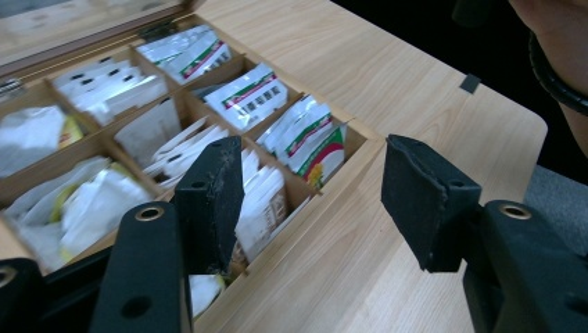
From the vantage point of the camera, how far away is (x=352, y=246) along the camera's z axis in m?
0.26

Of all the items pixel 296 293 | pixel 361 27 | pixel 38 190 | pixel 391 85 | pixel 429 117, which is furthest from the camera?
pixel 361 27

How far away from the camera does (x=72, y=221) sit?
6.79 inches

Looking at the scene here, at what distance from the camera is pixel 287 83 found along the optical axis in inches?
10.20

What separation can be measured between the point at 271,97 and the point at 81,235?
16.3 cm

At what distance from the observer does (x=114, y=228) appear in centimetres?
17.8

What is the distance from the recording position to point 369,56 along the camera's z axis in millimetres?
445

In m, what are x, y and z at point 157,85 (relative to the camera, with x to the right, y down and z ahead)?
(-0.109, -0.065, 0.241)

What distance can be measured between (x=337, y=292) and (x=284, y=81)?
0.18 m

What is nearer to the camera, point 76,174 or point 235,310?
point 235,310

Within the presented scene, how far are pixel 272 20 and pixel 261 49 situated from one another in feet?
0.27

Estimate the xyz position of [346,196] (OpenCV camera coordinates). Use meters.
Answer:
(0.051, 0.029, 0.288)

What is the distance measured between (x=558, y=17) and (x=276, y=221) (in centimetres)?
22.9

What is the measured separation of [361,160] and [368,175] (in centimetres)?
9.1

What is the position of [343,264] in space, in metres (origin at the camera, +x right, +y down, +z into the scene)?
(0.042, 0.082, 0.250)

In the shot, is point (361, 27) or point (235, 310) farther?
point (361, 27)

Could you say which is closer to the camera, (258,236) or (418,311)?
(258,236)

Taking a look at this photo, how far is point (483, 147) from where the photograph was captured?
0.37m

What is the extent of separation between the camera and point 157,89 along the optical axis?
9.52 inches

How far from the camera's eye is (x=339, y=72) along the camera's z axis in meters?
0.41

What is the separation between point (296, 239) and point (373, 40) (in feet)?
1.32

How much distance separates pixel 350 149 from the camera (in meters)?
0.25

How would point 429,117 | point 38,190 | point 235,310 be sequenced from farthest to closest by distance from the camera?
point 429,117 → point 38,190 → point 235,310
